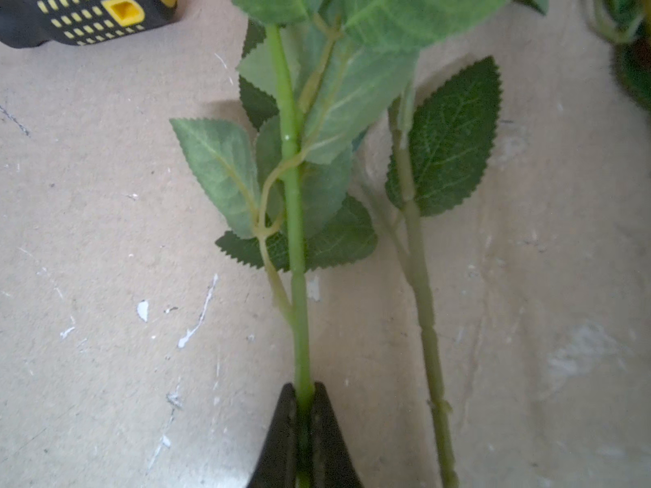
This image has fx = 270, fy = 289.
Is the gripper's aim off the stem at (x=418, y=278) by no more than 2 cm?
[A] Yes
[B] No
[B]
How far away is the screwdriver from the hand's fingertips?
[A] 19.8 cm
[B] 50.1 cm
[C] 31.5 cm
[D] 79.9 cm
[A]
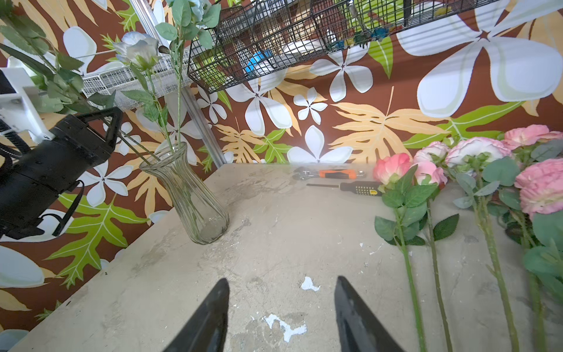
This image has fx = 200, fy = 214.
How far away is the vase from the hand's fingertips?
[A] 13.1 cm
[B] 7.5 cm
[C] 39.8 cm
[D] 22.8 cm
[C]
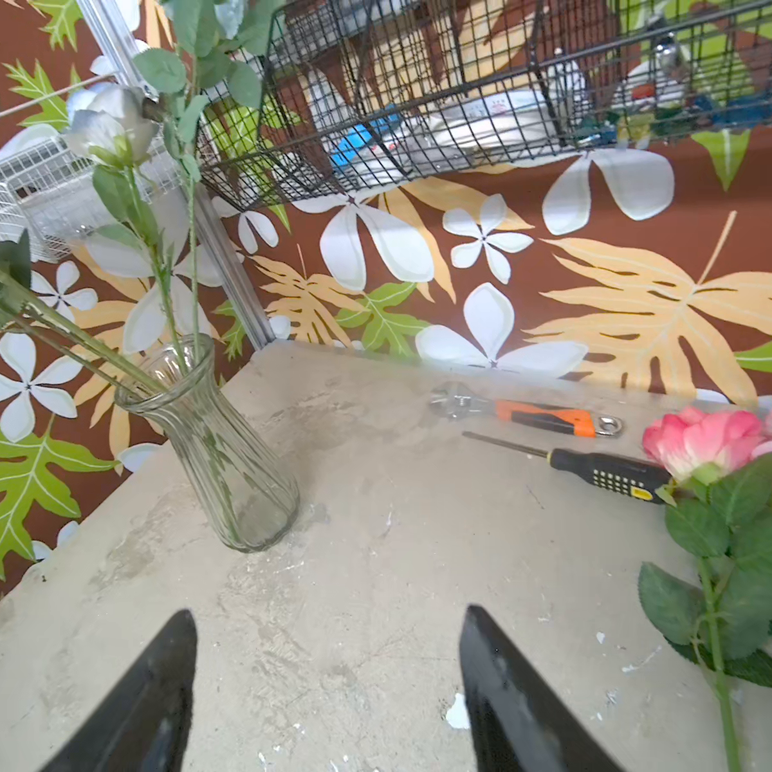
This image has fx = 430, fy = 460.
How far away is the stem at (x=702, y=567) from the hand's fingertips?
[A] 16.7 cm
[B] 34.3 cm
[B]
